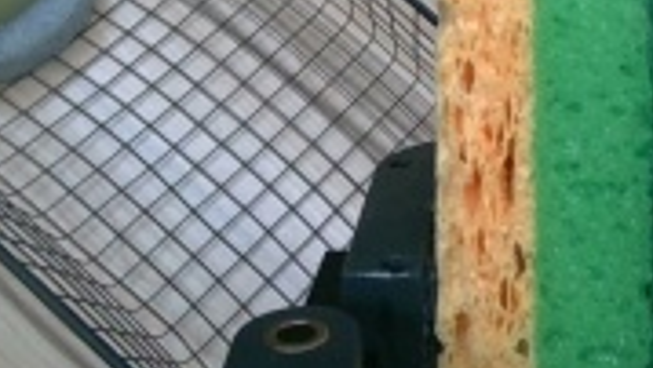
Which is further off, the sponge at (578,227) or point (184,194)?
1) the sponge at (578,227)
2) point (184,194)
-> 2
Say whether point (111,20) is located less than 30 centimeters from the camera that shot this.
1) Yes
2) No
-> 2
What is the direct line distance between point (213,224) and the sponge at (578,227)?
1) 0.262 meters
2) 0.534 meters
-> 1
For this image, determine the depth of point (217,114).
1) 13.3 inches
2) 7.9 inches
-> 1
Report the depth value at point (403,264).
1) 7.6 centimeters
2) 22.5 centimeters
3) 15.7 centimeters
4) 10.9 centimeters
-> 1
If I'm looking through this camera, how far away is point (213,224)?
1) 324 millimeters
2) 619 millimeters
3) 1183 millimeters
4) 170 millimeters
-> 1
